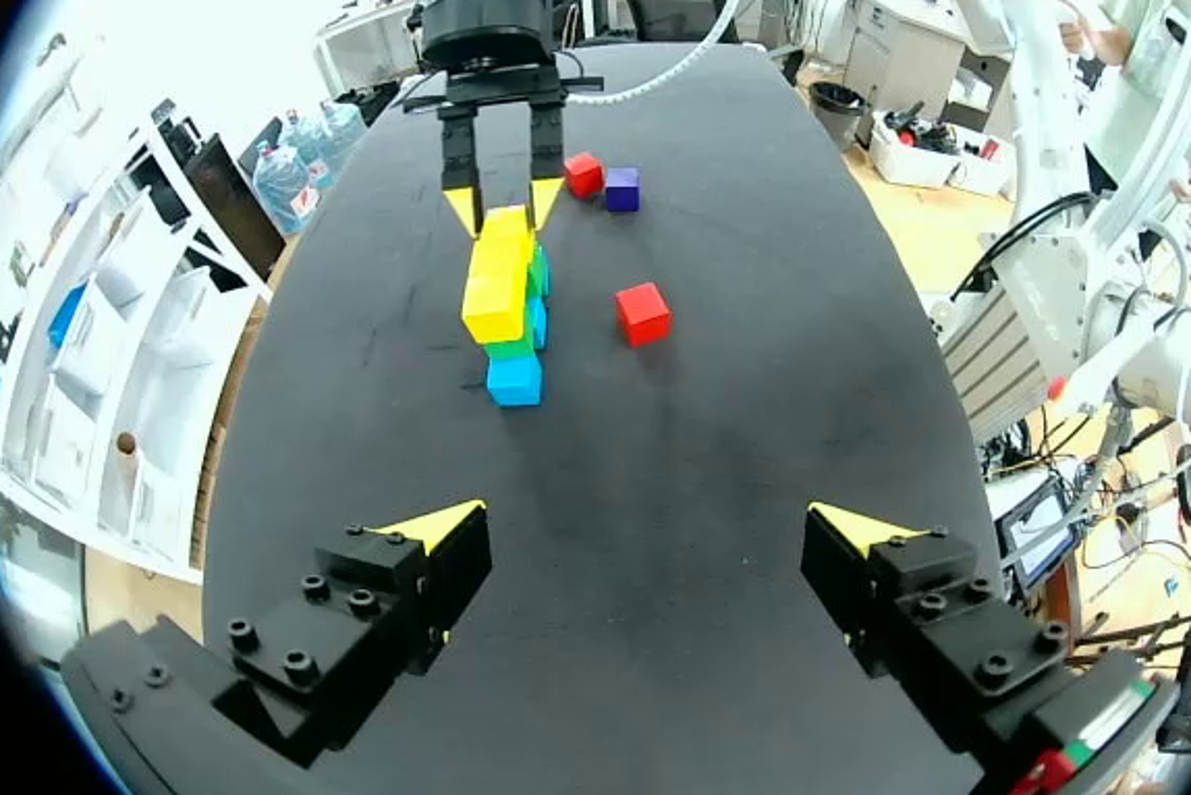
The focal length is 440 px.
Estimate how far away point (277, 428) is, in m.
0.285
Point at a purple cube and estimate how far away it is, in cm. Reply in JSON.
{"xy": [621, 179], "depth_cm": 38.5}
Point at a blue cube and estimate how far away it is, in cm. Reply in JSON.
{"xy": [511, 376], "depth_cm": 27.9}
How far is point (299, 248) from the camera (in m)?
0.408
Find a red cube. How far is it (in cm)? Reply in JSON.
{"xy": [640, 308], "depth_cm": 30.7}
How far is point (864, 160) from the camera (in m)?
1.728
